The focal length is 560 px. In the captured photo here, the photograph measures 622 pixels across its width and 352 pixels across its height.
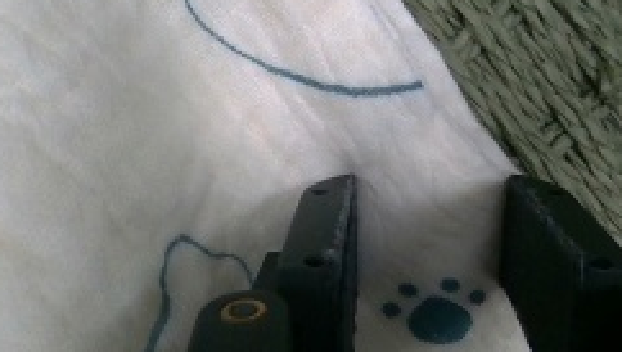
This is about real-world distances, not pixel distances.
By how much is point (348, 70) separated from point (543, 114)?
45 millimetres

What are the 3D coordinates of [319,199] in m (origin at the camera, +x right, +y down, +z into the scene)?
(0.002, 0.004, 0.093)

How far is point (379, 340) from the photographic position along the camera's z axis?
10.9cm

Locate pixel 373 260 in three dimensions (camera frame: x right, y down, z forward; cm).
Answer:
(1.2, 1.6, 10.5)

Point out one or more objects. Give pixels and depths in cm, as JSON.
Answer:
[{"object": "white printed cloth", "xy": [70, 137], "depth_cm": 10.1}]

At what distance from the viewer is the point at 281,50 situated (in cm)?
9.5

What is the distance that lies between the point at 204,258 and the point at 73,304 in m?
0.024

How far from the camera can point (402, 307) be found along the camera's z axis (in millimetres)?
107

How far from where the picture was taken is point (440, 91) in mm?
101

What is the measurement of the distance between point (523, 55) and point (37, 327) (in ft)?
0.344

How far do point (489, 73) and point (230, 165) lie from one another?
5.3 cm

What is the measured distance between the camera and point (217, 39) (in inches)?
3.81

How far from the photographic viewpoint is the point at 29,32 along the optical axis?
0.321 ft

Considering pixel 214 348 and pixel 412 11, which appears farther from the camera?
pixel 412 11

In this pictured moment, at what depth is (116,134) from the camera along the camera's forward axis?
0.331 ft

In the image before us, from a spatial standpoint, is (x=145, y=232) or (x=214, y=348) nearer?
(x=214, y=348)

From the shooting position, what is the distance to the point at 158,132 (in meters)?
0.101

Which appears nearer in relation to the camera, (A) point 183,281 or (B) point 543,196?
(B) point 543,196
